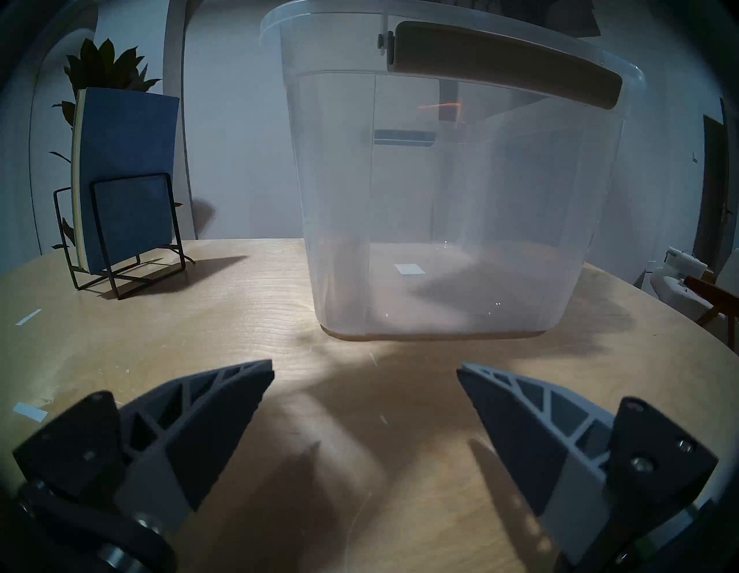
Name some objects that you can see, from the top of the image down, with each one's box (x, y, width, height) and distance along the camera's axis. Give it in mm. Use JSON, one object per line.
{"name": "clear plastic storage bin", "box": [261, 0, 382, 336], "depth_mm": 168}
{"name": "blue book", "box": [71, 88, 108, 185], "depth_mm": 255}

